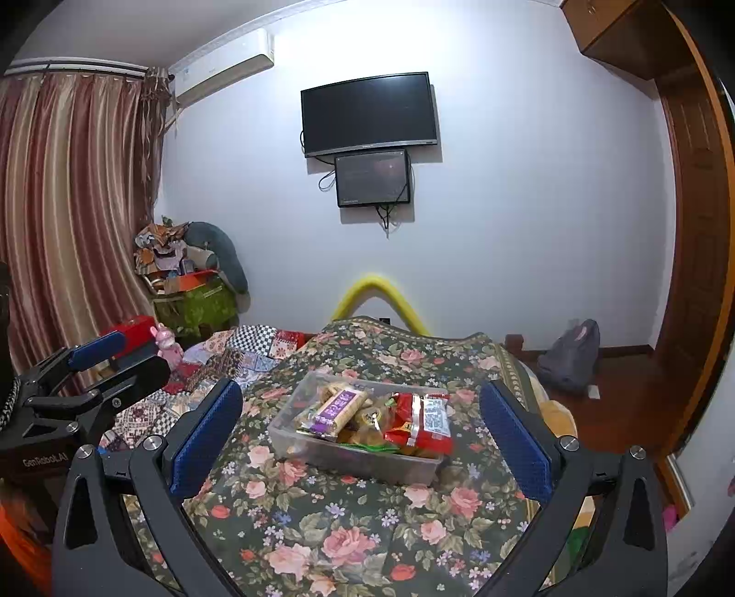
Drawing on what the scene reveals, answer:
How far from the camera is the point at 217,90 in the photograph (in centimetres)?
144.9

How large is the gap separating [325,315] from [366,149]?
103.2cm

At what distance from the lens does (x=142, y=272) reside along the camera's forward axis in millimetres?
1519

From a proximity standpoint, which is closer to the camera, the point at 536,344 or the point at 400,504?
the point at 400,504

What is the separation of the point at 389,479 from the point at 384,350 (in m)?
0.44

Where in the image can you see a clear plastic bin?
(294, 440)

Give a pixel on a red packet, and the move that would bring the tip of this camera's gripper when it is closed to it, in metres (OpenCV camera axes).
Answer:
(420, 423), offset (0.082, 0.124, 0.228)

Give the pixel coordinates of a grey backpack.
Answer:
(568, 353)

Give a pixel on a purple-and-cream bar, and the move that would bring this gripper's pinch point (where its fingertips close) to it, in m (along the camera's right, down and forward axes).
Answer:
[337, 410], offset (-0.032, 0.111, 0.250)

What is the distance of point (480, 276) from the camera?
1490mm

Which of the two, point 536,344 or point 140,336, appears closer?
point 140,336

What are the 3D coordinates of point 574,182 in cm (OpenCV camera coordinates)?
(121.4, -69.0, 114.7)

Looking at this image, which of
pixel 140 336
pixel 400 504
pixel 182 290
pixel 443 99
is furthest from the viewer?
pixel 182 290

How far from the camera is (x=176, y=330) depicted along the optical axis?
5.153 feet

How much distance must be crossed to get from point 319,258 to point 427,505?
1518 mm

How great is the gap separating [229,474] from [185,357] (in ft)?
3.04

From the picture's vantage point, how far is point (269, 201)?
163.4 centimetres

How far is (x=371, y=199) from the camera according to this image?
141.6 cm

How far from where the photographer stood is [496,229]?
137.9 centimetres

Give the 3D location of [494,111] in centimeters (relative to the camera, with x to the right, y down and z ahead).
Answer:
(73.0, -104.5, 114.0)

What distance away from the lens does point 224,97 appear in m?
1.45
